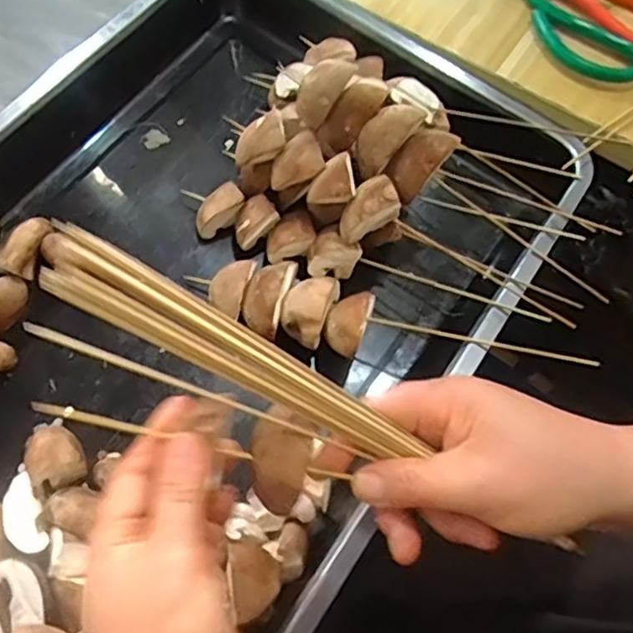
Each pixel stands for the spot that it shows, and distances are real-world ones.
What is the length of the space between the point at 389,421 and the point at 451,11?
40.0cm

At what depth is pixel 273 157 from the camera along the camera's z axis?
48.3 centimetres

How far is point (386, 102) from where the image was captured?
1.521 feet

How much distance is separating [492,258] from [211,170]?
255 millimetres

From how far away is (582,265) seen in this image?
2.712 ft

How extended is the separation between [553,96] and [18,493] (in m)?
0.497

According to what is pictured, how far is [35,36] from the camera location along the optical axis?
1.442 m

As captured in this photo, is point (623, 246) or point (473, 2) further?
point (623, 246)

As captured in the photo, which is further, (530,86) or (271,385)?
(530,86)

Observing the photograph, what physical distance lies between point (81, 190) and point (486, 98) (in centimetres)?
35.1

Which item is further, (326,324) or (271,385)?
(326,324)

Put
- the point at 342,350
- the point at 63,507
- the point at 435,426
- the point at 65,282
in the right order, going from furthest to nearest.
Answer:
the point at 342,350, the point at 63,507, the point at 435,426, the point at 65,282

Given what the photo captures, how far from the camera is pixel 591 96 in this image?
53.5cm

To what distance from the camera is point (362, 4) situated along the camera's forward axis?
54.9 centimetres

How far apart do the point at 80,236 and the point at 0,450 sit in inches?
8.80

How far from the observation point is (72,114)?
565 mm

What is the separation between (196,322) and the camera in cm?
30.7

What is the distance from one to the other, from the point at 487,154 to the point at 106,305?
0.358m

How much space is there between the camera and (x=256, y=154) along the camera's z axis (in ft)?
1.581

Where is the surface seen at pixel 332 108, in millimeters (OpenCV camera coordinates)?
(12, -150, 459)

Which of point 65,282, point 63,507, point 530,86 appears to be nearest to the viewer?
point 65,282

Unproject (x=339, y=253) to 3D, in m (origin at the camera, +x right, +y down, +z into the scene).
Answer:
(0.017, -0.047, 0.474)

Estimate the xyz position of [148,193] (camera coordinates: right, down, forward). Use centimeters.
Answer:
(-14.6, -10.6, 54.2)
